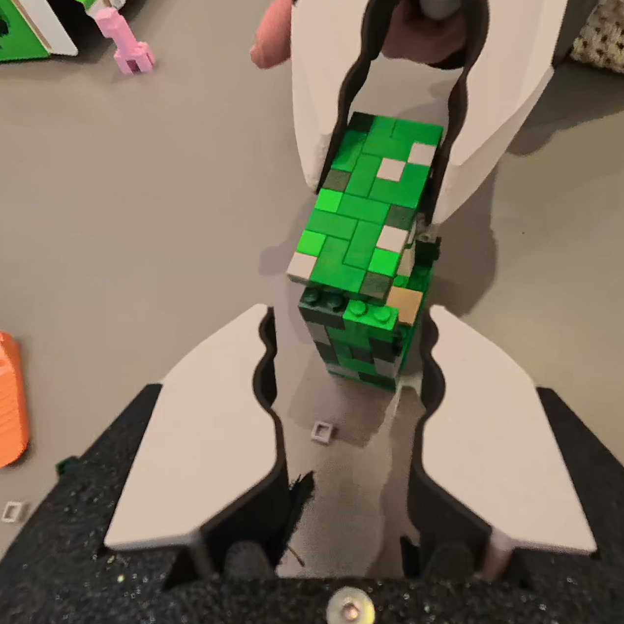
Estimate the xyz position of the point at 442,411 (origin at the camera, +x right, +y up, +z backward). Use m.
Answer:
(0.028, -0.021, -0.081)

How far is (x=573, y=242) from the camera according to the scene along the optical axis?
18.6 cm

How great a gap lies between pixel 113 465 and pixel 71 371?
6.16 inches

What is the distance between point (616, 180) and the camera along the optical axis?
19.9 centimetres

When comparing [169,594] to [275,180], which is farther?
[275,180]

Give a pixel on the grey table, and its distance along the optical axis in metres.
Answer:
[104, 223], 0.260 metres

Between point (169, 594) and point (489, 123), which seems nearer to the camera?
point (169, 594)

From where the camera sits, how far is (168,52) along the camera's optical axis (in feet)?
1.165

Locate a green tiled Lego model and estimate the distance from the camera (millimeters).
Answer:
(359,233), 125 millimeters

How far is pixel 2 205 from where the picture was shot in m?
0.290

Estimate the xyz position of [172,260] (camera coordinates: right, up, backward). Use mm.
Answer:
(-77, 28, -233)

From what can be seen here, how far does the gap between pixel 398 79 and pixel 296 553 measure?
290 mm

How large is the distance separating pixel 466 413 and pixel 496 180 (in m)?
0.178

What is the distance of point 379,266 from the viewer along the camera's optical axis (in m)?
0.119

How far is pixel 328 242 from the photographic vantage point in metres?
0.126

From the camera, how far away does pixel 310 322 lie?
0.135 m

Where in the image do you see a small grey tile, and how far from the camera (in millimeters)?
(322, 431), 164 millimeters

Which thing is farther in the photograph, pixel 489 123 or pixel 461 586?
pixel 489 123

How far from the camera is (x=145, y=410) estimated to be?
0.285ft

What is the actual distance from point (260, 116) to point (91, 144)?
0.408 feet
